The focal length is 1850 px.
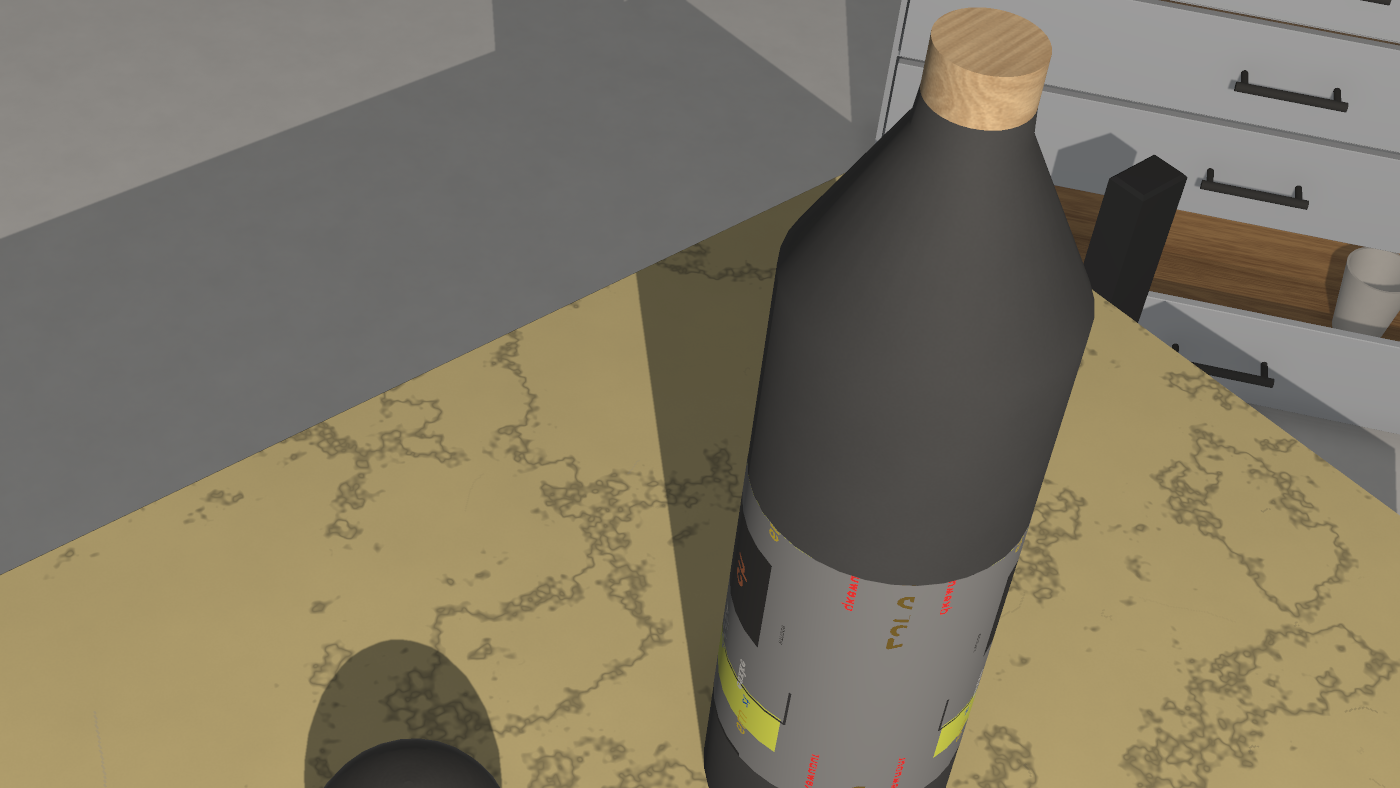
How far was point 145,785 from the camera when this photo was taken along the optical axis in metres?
0.64

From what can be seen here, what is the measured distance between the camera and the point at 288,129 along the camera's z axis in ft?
7.91

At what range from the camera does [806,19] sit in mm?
2700

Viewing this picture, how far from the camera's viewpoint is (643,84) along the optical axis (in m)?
2.55

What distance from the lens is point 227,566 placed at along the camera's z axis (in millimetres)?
713

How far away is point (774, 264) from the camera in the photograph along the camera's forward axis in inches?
34.18

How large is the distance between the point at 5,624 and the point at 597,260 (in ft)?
5.31

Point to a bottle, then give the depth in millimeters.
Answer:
(900, 432), 490 millimeters

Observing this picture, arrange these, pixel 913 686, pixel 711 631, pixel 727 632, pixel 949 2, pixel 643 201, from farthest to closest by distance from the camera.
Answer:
pixel 643 201, pixel 949 2, pixel 711 631, pixel 727 632, pixel 913 686

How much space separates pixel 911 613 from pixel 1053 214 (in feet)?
0.43

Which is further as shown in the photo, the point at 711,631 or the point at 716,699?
the point at 711,631

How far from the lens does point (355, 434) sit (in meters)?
0.77

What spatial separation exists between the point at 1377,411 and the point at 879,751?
172.4cm

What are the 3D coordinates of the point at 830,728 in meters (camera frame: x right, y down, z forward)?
(0.041, 0.105, 0.584)

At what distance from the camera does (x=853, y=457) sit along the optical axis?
1.648 feet

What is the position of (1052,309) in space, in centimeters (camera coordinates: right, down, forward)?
(9.2, -2.2, 48.2)

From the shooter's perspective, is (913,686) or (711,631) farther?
(711,631)

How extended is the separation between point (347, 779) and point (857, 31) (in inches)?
87.83
